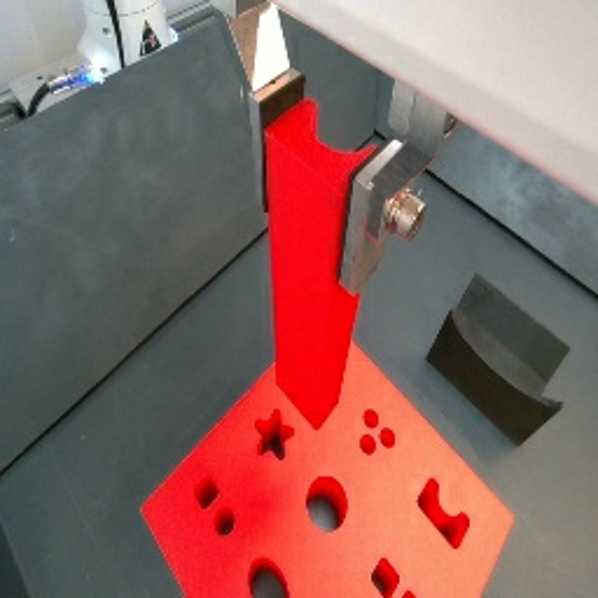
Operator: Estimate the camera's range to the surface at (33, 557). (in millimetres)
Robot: Its depth is about 320 millimetres.
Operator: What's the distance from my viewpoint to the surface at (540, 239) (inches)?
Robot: Depth: 20.4 inches.
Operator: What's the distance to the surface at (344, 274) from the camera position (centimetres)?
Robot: It's about 12.9 centimetres away.
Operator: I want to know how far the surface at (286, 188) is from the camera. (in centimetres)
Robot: Its depth is about 13.2 centimetres.
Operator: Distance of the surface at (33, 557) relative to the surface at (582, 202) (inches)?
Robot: The distance is about 27.0 inches.
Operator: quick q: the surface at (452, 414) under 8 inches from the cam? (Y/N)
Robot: N
